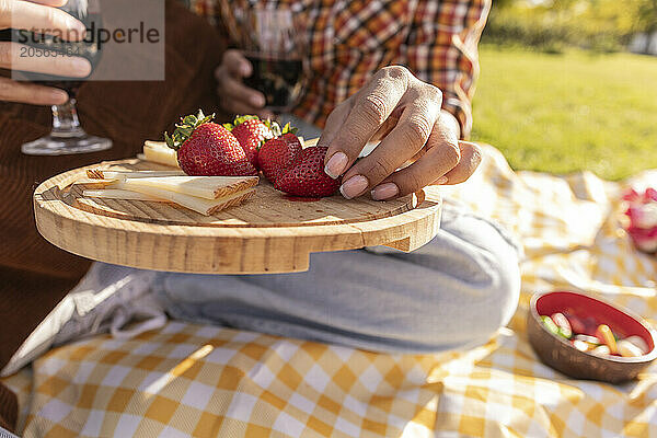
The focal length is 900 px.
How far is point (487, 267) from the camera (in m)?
0.701
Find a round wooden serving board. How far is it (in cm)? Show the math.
Pixel: (225, 231)
Edge pixels: (37, 225), (435, 231)
Size in the image = √((435 - 37)² + (231 - 225)²) = 398 px
Physical size ≈ 22.2 cm
Distance = focal length · physical size / size in the image = 900 · 22.2 / 398 = 50.2 cm
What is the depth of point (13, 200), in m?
0.664
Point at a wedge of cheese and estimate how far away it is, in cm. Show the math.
Pixel: (186, 198)
Edge pixels: (111, 186), (250, 197)
Size in the image = √((250 - 111)² + (197 - 186)²) = 139 px
Physical size ≈ 8.1 cm
Distance = focal length · physical size / size in the image = 900 · 8.1 / 139 = 52.4 cm
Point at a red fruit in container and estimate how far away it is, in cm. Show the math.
Pixel: (208, 148)
Edge pixels: (164, 133), (256, 174)
Size in the image = √((256 - 164)² + (174 - 133)²) = 101 px
Physical size ≈ 6.5 cm
Distance = focal length · physical size / size in the image = 900 · 6.5 / 101 = 57.9 cm
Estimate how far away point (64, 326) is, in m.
0.741
